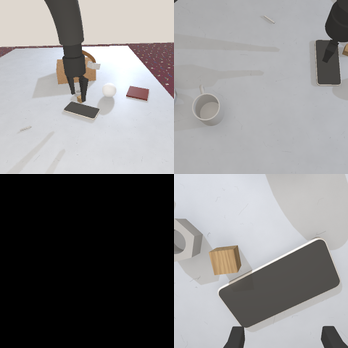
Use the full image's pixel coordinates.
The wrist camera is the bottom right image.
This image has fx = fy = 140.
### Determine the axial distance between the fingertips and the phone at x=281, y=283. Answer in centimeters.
Roughly 6 centimeters.

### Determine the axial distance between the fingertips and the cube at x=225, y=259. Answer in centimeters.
Roughly 4 centimeters.

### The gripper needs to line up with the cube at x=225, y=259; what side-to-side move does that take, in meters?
Left: 0.05 meters.

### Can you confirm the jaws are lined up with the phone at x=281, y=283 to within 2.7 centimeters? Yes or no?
Yes.

